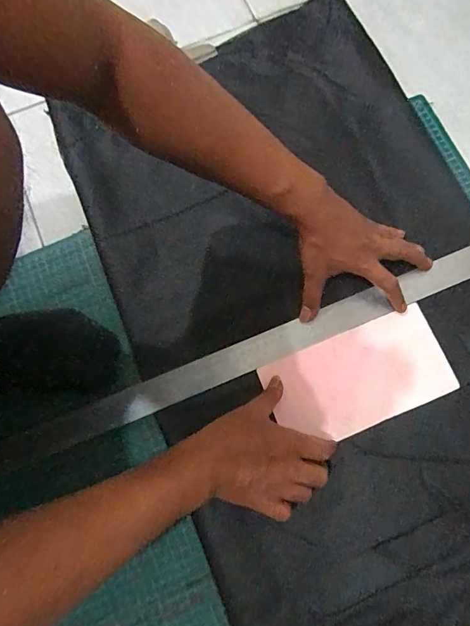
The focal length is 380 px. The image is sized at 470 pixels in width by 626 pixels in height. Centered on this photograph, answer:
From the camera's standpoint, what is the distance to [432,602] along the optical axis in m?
0.340

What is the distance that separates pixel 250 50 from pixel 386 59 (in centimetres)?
19.5

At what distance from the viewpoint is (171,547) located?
40.9 cm

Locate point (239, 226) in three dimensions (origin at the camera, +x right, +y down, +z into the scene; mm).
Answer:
(13, -105, 491)

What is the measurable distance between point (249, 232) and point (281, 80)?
0.806 feet

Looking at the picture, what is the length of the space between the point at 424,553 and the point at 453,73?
62.1cm

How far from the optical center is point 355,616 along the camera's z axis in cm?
35.0

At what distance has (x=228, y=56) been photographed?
0.577 metres

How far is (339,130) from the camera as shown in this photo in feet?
1.710

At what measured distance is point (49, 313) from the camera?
0.511m

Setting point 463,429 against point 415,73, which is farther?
point 415,73

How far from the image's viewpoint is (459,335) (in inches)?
16.45

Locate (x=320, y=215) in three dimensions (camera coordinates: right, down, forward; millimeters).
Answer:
(92, -96, 383)

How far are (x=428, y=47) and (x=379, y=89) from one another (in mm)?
111

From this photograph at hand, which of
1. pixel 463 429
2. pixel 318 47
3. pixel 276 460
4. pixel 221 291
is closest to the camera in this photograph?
pixel 276 460

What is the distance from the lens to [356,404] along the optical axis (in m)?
0.412

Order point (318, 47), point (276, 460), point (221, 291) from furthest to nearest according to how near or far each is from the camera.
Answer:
point (318, 47) → point (221, 291) → point (276, 460)

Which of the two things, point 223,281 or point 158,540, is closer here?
point 158,540

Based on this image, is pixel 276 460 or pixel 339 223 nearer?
pixel 276 460

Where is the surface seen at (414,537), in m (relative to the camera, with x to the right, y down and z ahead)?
(0.190, 0.237, 0.354)

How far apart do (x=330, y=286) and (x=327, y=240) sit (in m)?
0.059

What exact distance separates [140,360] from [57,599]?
26.0 cm

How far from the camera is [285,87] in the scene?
1.823 ft
